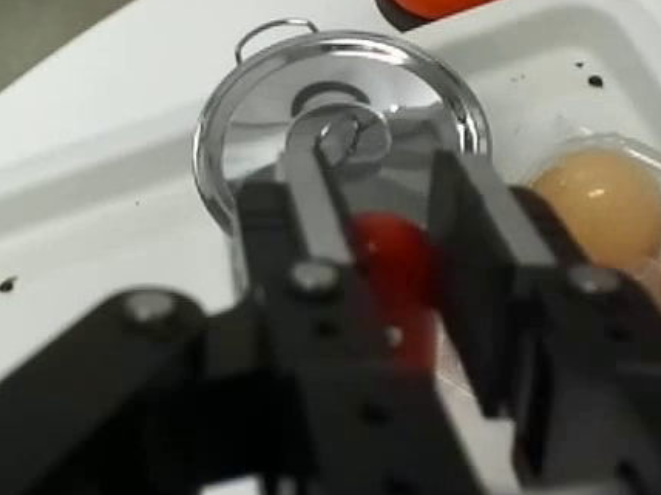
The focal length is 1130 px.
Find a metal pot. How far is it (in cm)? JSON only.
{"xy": [352, 90], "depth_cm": 39.3}
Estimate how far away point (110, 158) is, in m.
0.46
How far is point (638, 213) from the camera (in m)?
0.36
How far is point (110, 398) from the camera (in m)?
0.10
